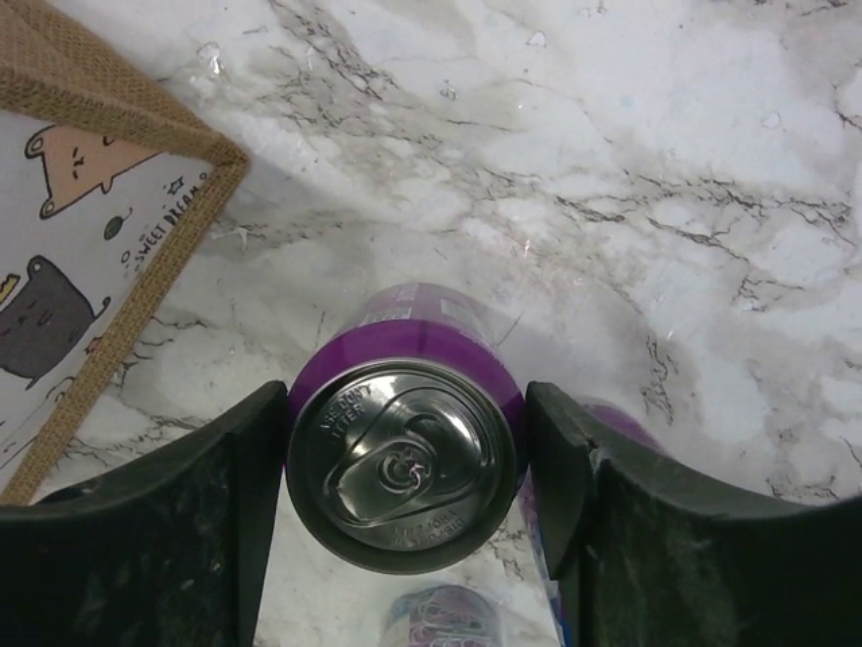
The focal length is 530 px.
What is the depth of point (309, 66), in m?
0.214
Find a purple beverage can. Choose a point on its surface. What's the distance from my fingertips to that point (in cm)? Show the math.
Where the fingertips would meet: pixel (409, 391), depth: about 14.9 cm
Purple beverage can: pixel (408, 458), depth: about 12.2 cm
Ahead = object depth - fingertip depth = 12.2 - 14.9 = -2.7 cm
Right of the fingertips: about 0.1 cm
Down from the fingertips: about 1.2 cm
Distance = sqrt(ahead^2 + right^2 + down^2) = sqrt((-2.7)^2 + 0.1^2 + 1.2^2) = 3.0 cm
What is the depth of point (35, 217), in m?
0.142
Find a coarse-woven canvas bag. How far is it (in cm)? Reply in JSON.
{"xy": [115, 178], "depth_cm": 16.5}
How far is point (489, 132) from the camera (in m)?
0.219
